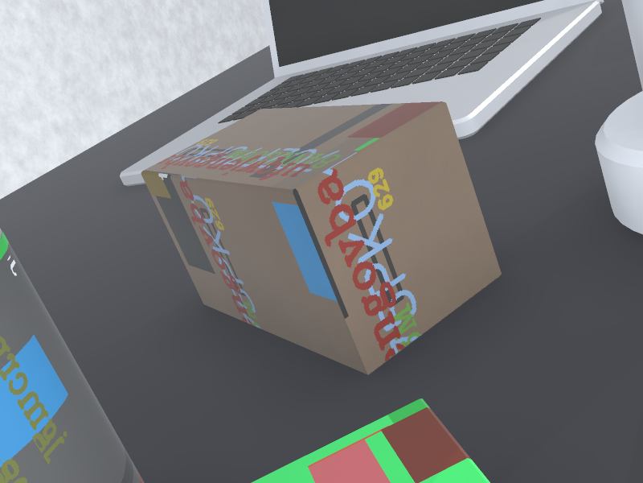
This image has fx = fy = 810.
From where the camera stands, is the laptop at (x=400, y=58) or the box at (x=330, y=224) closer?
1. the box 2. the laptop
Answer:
1
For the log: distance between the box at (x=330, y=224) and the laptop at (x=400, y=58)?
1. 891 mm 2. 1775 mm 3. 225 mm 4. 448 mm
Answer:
4
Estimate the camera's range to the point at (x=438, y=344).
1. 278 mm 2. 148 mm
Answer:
1
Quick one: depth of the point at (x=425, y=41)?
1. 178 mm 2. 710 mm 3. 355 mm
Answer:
2
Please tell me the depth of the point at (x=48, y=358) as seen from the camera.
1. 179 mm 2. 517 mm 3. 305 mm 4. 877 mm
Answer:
1
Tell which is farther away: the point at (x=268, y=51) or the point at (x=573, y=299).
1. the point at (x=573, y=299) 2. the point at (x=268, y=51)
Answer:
2
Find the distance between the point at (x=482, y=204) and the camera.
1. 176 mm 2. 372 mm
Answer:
2
